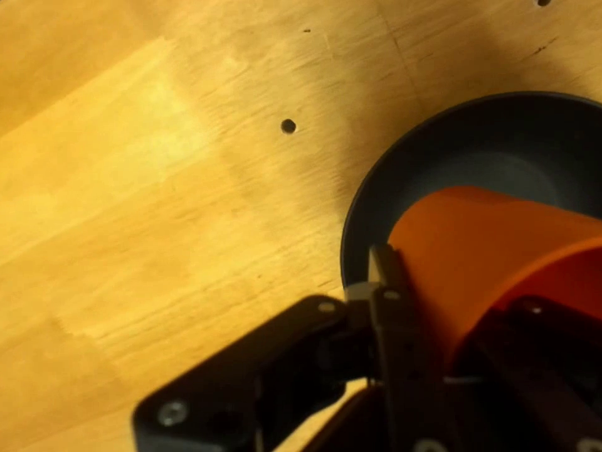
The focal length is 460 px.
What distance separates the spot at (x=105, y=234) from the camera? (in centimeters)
34.4 centimeters.

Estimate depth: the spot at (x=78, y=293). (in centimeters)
36.7 centimeters.

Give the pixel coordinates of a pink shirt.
No pink shirt in this image.

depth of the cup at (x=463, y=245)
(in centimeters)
12.9 centimeters.

